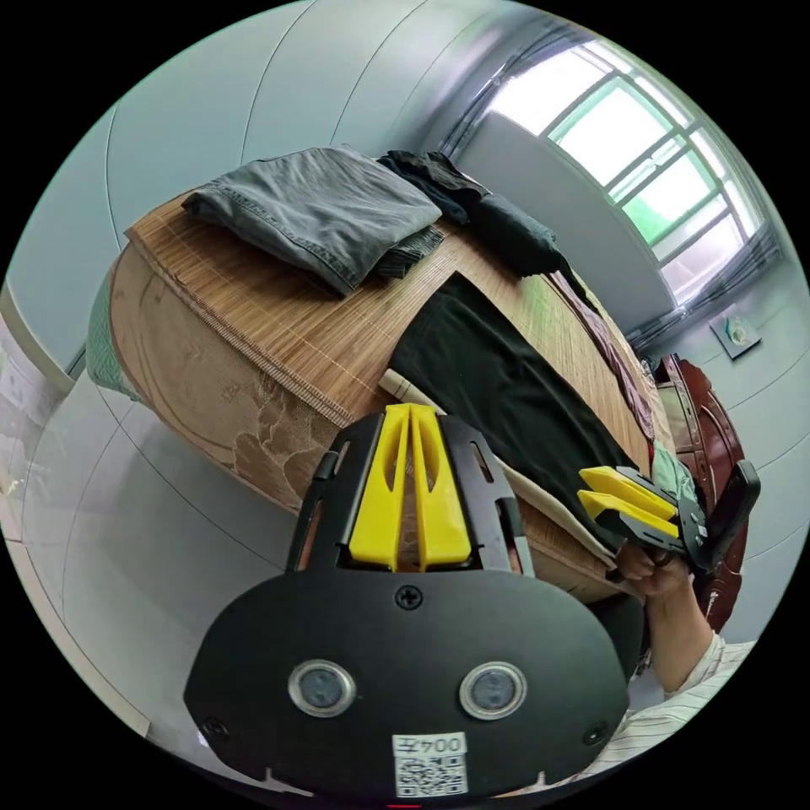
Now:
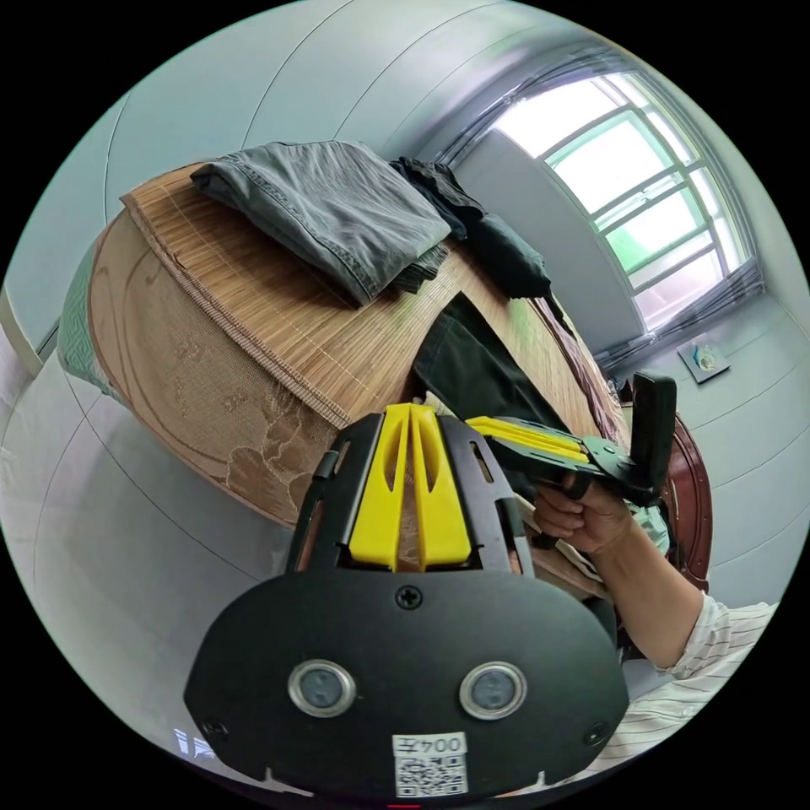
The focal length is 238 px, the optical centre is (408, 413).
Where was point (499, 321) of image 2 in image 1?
[506, 300]
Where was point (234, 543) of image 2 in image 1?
[262, 535]
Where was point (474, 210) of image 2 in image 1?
[472, 191]
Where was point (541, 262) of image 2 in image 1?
[550, 237]
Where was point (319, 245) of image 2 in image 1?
[296, 246]
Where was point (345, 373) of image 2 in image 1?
[325, 358]
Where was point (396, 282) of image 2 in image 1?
[381, 269]
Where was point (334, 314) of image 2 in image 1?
[318, 306]
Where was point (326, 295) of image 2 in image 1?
[310, 290]
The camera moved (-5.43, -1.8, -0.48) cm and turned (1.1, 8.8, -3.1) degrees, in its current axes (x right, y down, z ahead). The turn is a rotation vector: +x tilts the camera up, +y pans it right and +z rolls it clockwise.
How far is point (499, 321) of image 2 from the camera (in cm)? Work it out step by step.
Match in image 1: (506, 300)
Lens distortion: too large to triangulate
Depth by eye ≈ 51.7 cm
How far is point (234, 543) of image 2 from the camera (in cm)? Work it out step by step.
Match in image 1: (262, 535)
Lens distortion: too large to triangulate
Depth by eye ≈ 54.4 cm
